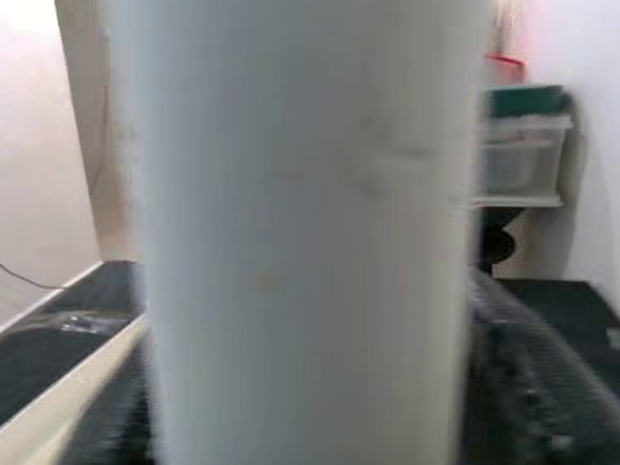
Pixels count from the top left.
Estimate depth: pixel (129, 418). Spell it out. six centimetres
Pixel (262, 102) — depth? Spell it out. five centimetres
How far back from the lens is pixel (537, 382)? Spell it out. six centimetres
